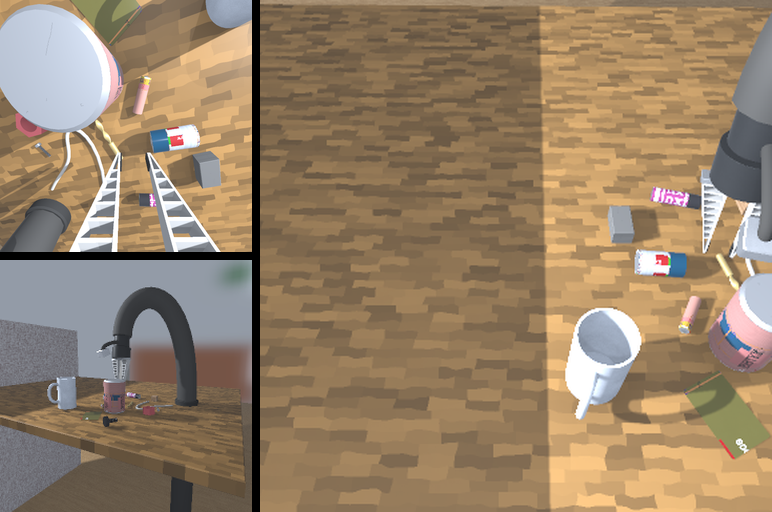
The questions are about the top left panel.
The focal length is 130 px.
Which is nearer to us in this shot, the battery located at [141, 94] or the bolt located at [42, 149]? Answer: The battery
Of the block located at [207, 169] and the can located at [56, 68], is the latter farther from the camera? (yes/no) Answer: No
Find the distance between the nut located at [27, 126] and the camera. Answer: 198 mm
